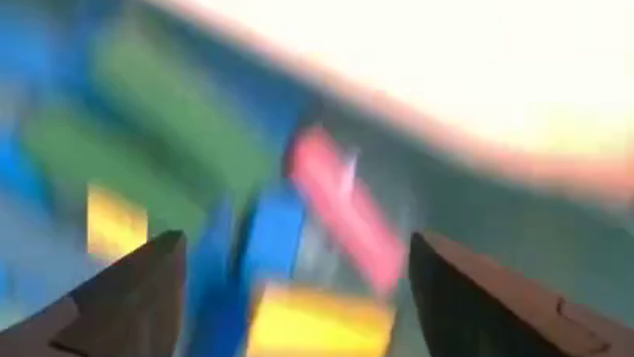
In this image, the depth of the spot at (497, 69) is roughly 0.262 meters.
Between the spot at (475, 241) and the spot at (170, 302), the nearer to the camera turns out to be the spot at (170, 302).
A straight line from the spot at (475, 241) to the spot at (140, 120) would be 0.183 meters long.
